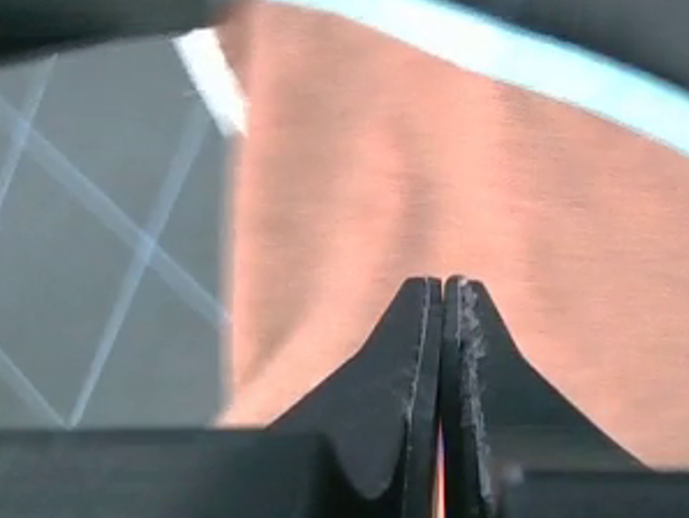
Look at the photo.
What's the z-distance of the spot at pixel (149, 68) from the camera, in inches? Around 15.9 inches
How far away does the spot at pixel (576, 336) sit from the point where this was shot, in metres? Around 0.276 metres
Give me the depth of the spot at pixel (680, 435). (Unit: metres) Around 0.263 metres
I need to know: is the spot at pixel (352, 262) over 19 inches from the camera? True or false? False
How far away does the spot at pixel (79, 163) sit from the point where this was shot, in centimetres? Around 43.5 centimetres
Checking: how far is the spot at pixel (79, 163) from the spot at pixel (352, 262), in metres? Around 0.174 metres
